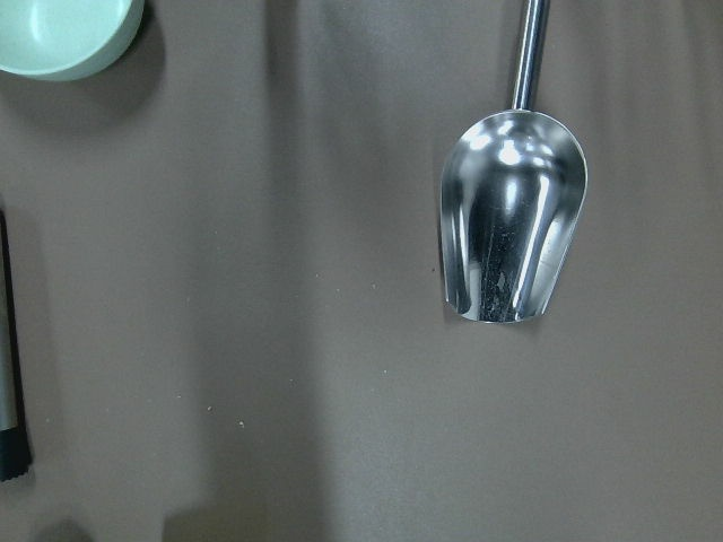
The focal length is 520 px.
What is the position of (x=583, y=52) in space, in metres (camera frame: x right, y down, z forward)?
(0.163, -0.161, 0.387)

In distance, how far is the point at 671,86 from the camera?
0.384m

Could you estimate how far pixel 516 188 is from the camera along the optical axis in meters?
0.356

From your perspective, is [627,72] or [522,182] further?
[627,72]

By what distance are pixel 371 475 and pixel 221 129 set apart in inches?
11.05

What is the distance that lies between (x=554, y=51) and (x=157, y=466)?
16.79 inches

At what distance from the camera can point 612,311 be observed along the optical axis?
381 mm

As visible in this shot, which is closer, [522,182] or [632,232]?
[522,182]

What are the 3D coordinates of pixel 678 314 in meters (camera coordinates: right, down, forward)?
(0.229, 0.033, 0.379)

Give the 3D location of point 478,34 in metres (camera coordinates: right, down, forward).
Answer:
(0.086, -0.176, 0.390)

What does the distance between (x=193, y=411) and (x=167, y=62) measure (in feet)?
0.866

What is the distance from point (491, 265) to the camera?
36.4 cm

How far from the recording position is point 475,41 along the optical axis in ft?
1.279

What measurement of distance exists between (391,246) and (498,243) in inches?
3.04

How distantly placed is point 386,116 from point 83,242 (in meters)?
0.248

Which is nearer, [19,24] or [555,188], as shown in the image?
[555,188]

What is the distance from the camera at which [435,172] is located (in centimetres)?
38.8

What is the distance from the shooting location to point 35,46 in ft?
1.269

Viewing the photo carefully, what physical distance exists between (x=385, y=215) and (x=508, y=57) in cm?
14.9

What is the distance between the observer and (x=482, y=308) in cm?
37.1

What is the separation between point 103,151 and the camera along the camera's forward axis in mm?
396
